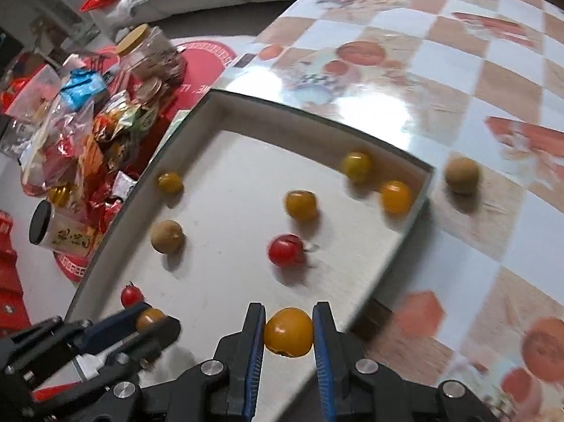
With fake shallow focus locked on the nearest part of the scene, which of the yellow-orange tomato seen at column 287, row 335 or the red tomato seen at column 287, row 250 would look crisper? The yellow-orange tomato.
First claim: the yellow-orange tomato seen at column 287, row 335 is not nearer the camera than the red tomato seen at column 287, row 250. Second claim: the red tomato seen at column 287, row 250 is not nearer the camera than the yellow-orange tomato seen at column 287, row 335. Which is accurate, the first claim or the second claim? The second claim.
If you pan a magnifier upward starting at the photo's bottom edge, which of the red tomato seen at column 287, row 250 or the yellow-orange tomato seen at column 287, row 335 does it pass over first? The yellow-orange tomato.
Suppose the image is mirrored top-to-bottom; is the yellow-orange tomato seen at column 287, row 335 then positioned higher in it than the red tomato seen at column 287, row 250? Yes.
